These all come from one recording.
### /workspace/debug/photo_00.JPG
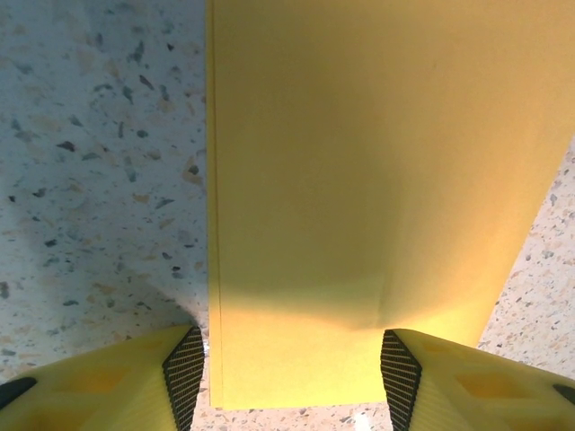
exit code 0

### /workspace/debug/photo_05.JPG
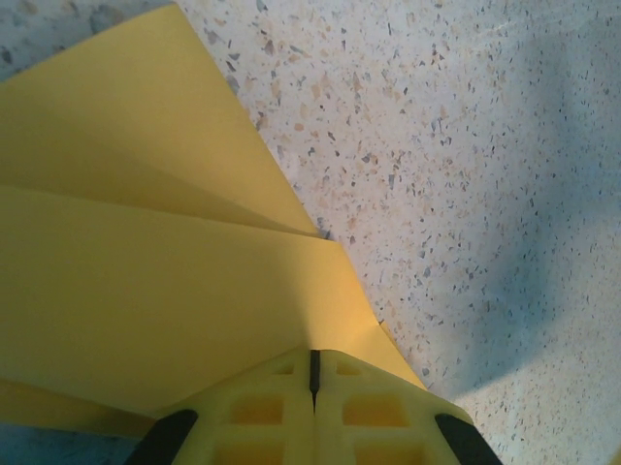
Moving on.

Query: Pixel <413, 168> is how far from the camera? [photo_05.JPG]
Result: about 11.7 cm
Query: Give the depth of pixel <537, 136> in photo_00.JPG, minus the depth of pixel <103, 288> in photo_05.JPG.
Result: 3.0 cm
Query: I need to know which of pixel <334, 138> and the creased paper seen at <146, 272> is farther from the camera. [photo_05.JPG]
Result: pixel <334, 138>
